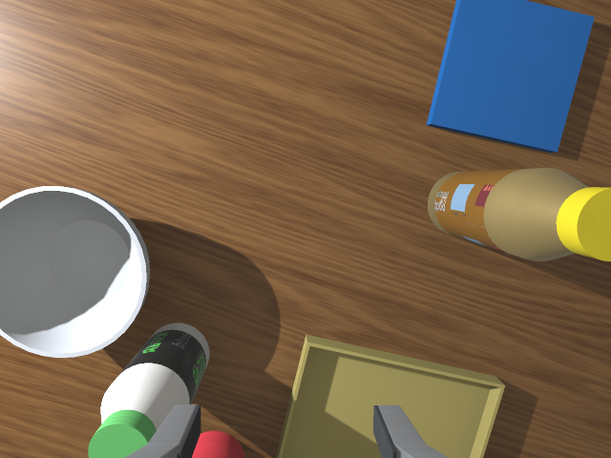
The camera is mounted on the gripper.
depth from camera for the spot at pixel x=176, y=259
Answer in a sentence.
The depth at the spot at pixel x=176, y=259 is 31.6 cm.
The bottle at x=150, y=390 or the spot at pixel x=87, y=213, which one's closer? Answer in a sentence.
Of the spot at pixel x=87, y=213 and the bottle at x=150, y=390, the one in front from the camera's view is the bottle at x=150, y=390.
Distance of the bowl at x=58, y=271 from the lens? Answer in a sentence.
Judging by eye, the bowl at x=58, y=271 is 30.8 cm from the camera.
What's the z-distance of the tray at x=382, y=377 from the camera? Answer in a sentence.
The z-distance from the camera to the tray at x=382, y=377 is 33.3 cm.
